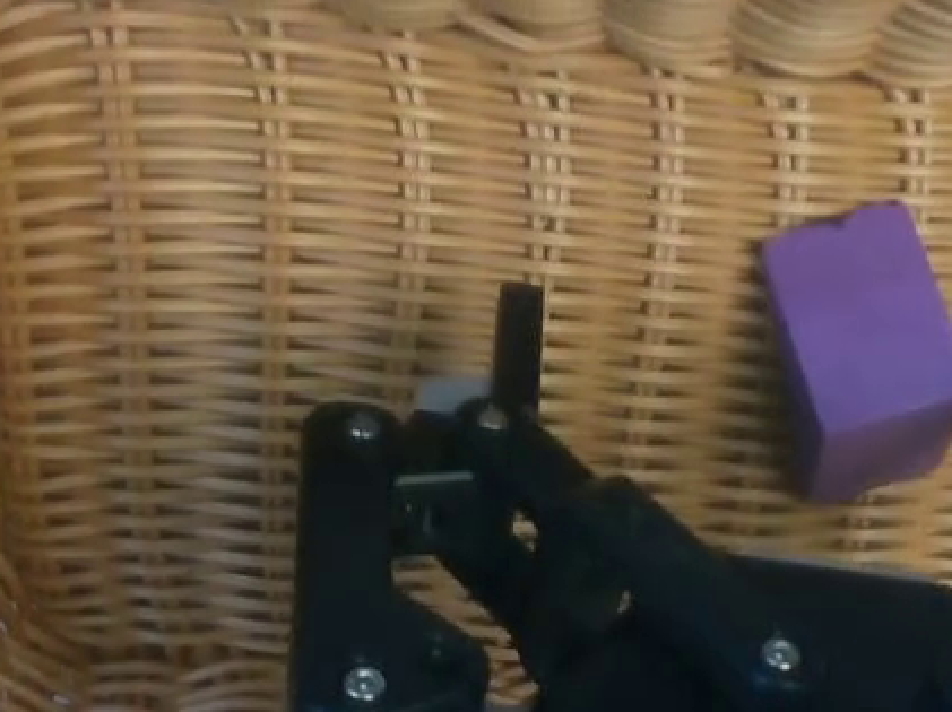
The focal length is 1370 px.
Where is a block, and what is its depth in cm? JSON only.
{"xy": [880, 383], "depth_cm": 26.0}
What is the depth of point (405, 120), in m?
0.251
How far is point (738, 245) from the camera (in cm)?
26.6
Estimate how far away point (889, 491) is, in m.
0.295
